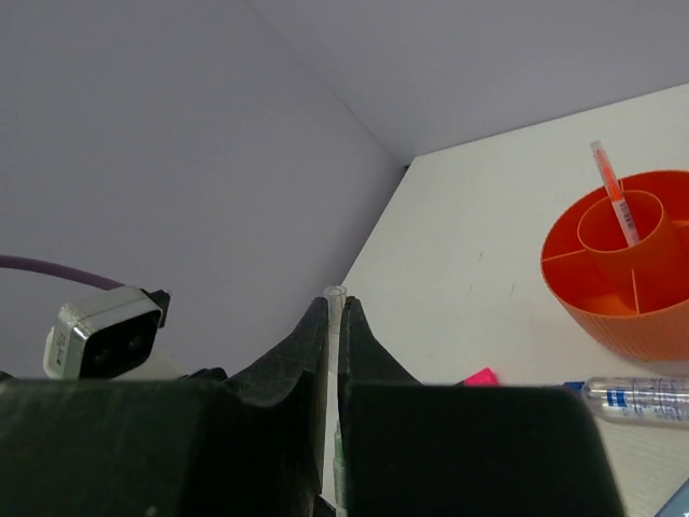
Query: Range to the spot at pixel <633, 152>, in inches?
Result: 20.4in
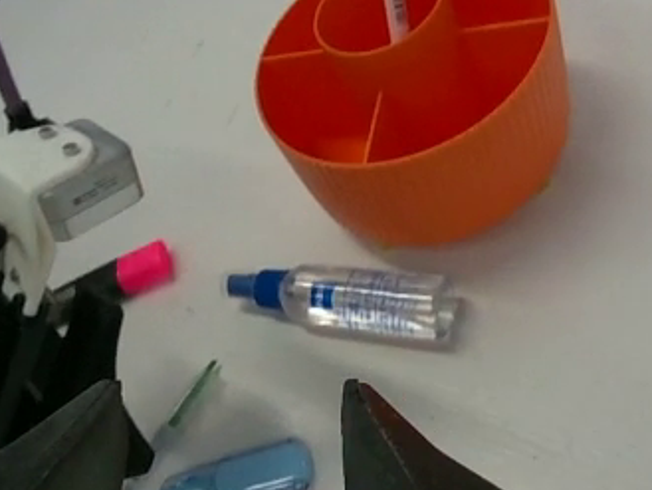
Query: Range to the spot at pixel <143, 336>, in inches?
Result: 18.6in
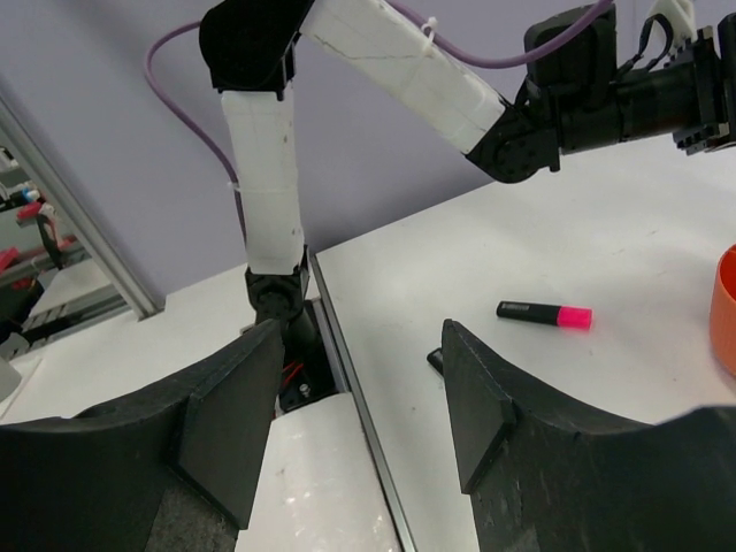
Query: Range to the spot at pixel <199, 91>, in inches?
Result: 25.8in
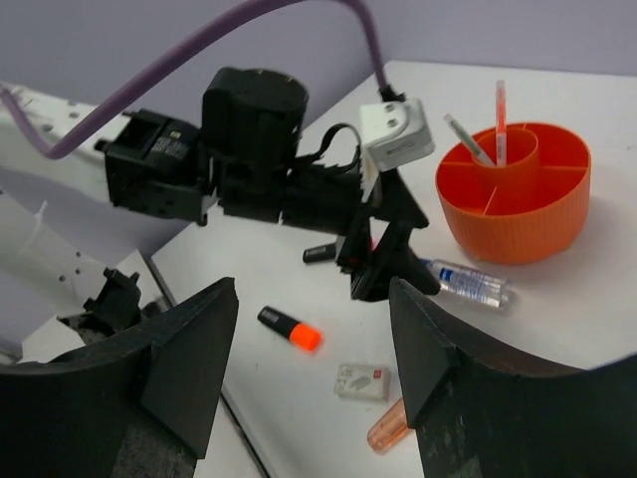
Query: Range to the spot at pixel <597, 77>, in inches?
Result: 22.7in
